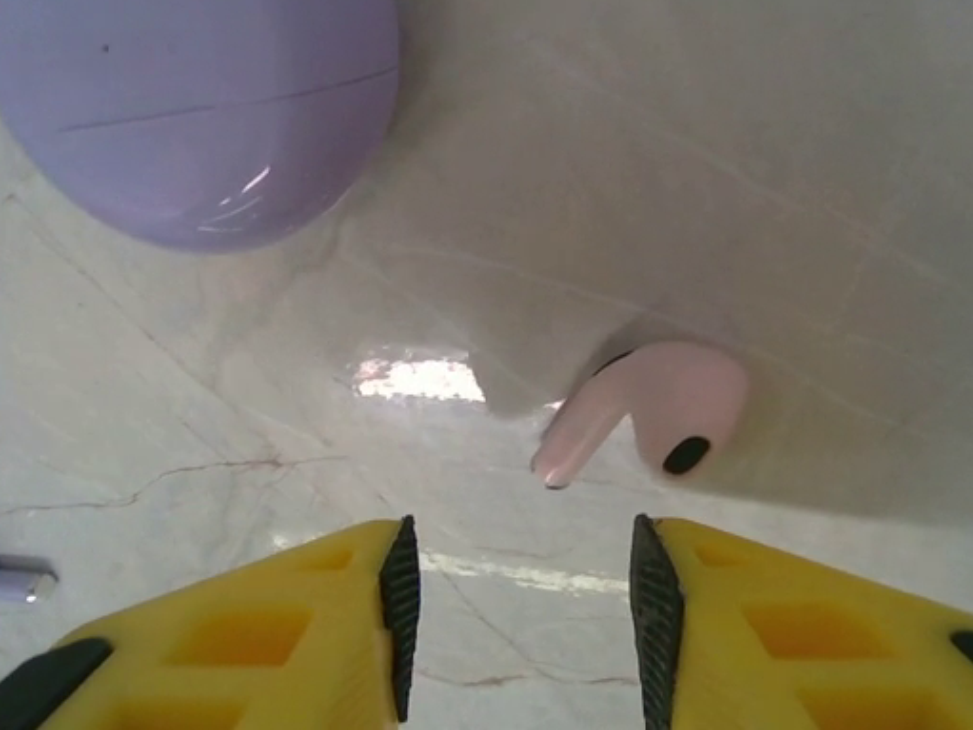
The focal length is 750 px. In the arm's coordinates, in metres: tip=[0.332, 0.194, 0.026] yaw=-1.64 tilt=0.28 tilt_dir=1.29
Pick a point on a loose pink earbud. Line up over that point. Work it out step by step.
Loose pink earbud: pixel (654, 410)
Going straight down, the gripper lands at: (549, 486)
Error right in the picture ≈ 0.014 m
Error up in the picture ≈ 0.020 m
Picture right, in the arm's axes = (cos(yaw), sin(yaw)) = (cos(-1.64), sin(-1.64)) = (-0.069, -0.998)
Picture up, in the arm's axes = (-sin(yaw), cos(yaw)) = (0.998, -0.069)
Move = error right × picture right + error up × picture up = 0.014 × (-0.069, -0.998) + 0.020 × (0.998, -0.069) = (0.019, -0.015) m
New position = tip + move = (0.332, 0.194) + (0.019, -0.015) = (0.351, 0.179) m
Distance to move = √(0.019² + (-0.015)²) = 0.024 m
Lined up before the move (within 0.02 m)? 0.024 ≥ 0.02, so no
